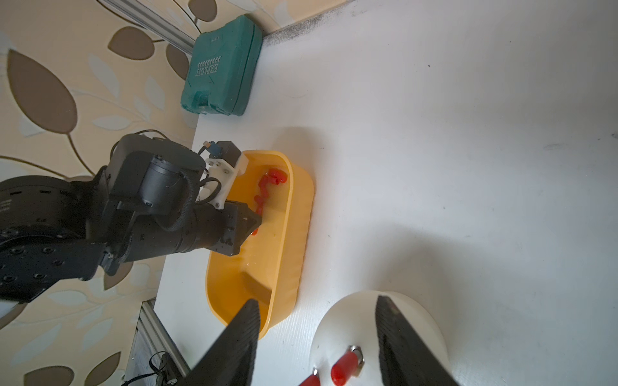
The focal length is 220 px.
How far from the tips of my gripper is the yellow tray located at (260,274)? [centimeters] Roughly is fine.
Straight-line range from the fingertips to the yellow tray located at (260,274): 31 centimetres.
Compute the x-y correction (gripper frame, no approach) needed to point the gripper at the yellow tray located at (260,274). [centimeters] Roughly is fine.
In the gripper's frame, pointing the fingers straight at the yellow tray located at (260,274) calls for a shift of 10 centimetres to the left and 21 centimetres down.
